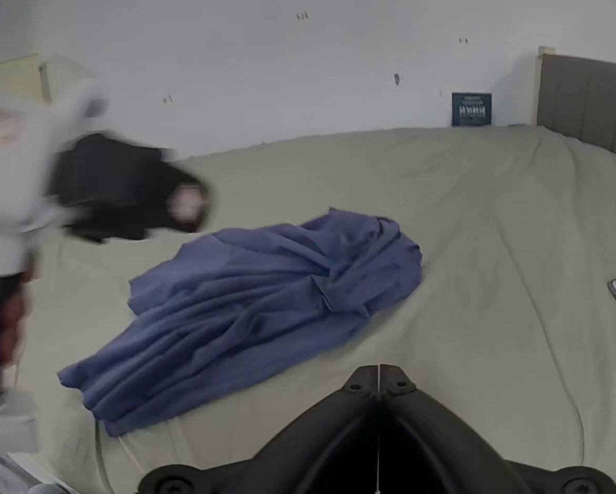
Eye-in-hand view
Operator: i need the depth for the point at column 497, row 282
Robot: approx. 31.7 centimetres
Operator: distance camera the point at column 387, row 95
Robot: approx. 102.0 centimetres
Operator: Camera-to-point at column 517, row 329 range?
Robot: approx. 25.7 centimetres
Operator: Given the point at column 525, row 302 and the point at column 143, row 86, return the one closer to the camera.
Robot: the point at column 525, row 302
Operator: The point at column 316, row 177 — depth?
Robot: approx. 68.5 centimetres
